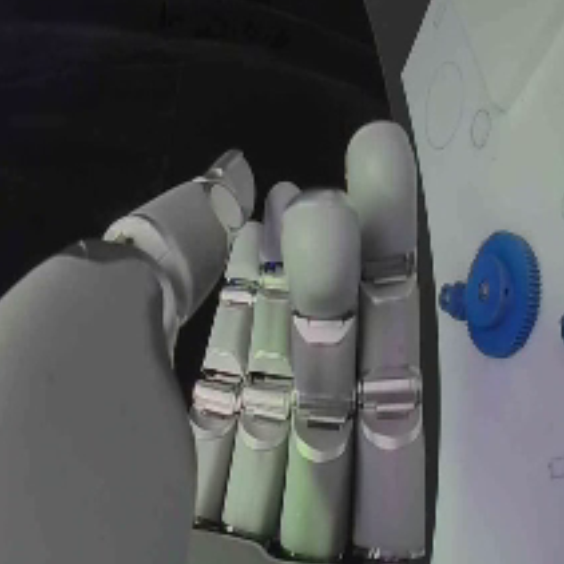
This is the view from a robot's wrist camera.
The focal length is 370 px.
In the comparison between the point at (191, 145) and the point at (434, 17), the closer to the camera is the point at (434, 17).
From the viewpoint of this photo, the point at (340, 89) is 74.8 centimeters away.
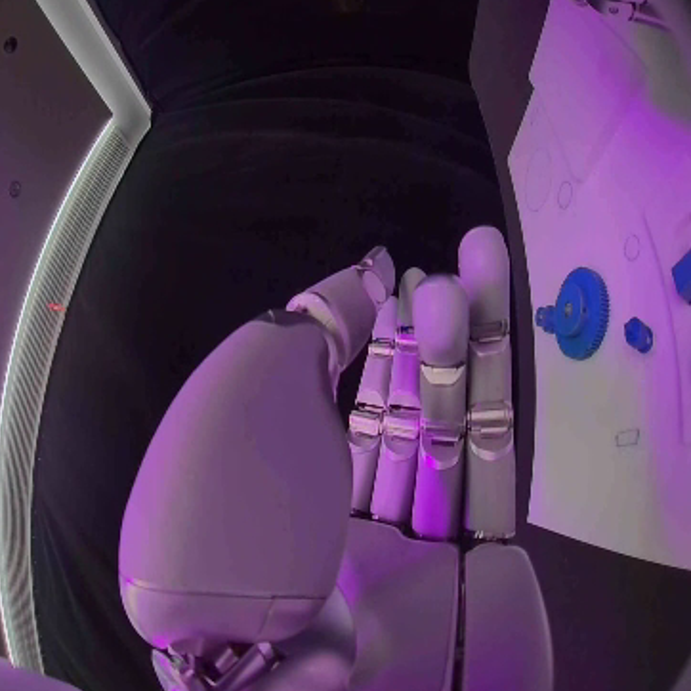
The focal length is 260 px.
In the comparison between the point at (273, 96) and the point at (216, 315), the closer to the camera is the point at (216, 315).
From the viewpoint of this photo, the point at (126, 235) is 82.6 centimeters away.
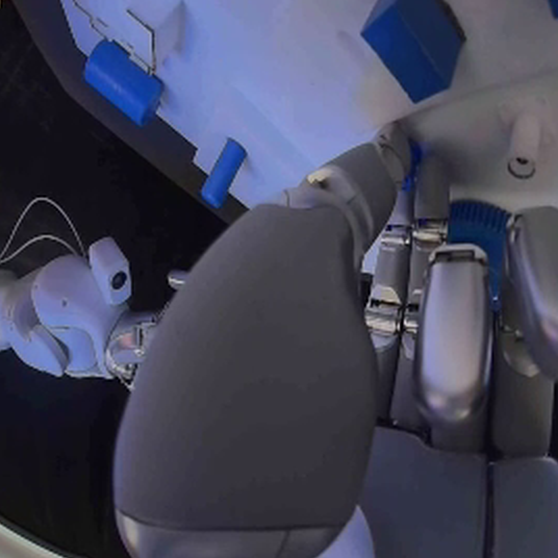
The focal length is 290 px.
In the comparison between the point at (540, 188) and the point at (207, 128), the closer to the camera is the point at (540, 188).
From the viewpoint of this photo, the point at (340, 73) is 9.1 centimeters away.
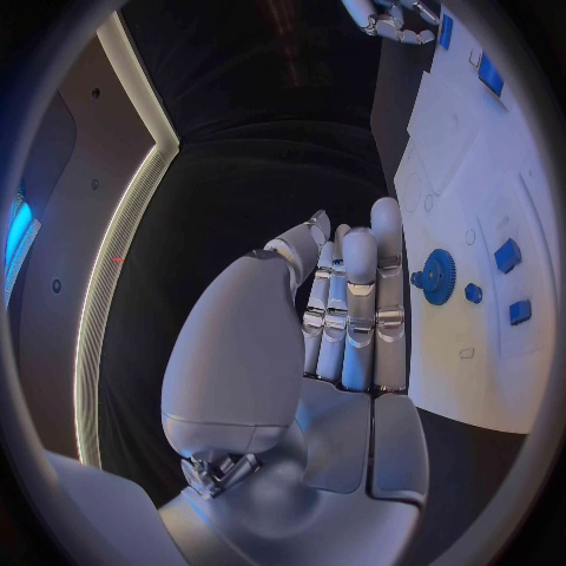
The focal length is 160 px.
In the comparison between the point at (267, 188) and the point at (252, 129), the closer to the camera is the point at (267, 188).
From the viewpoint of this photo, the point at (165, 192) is 100.4 centimeters away.
